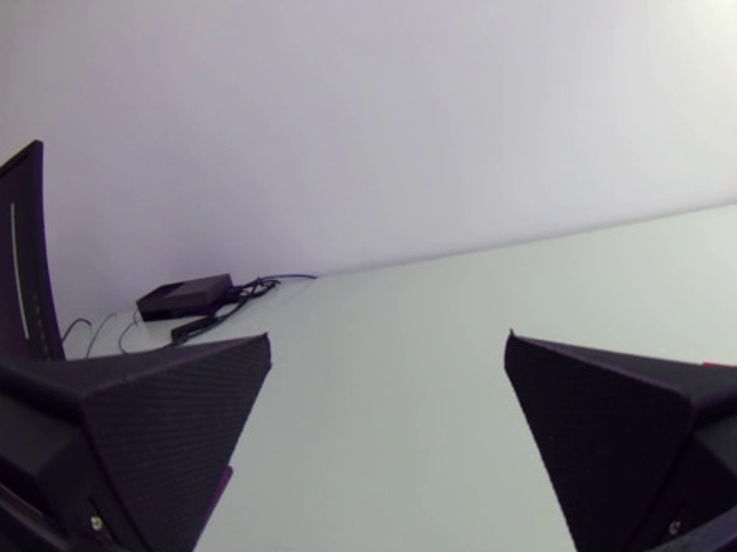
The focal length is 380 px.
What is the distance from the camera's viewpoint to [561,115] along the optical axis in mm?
644

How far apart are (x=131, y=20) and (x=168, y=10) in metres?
0.139

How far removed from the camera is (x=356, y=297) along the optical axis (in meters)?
0.688

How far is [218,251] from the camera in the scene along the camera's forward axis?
889mm

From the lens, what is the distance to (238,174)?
0.806 meters

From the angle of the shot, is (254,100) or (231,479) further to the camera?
(254,100)

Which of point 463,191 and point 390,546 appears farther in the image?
point 463,191

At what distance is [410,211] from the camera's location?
0.776 metres

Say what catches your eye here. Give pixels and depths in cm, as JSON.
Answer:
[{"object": "black box", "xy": [186, 295], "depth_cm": 77.1}]

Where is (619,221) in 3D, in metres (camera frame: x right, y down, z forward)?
(0.560, -0.113, 0.701)

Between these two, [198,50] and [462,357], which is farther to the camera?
[198,50]

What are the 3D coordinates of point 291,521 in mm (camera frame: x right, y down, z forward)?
(-63, 198, 253)

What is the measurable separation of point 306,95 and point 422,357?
578 mm

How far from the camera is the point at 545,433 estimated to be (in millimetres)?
83

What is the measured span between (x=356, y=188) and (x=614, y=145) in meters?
0.573

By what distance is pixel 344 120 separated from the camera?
72.4 centimetres

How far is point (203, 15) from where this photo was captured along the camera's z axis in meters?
0.671

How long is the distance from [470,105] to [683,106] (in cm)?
52.8
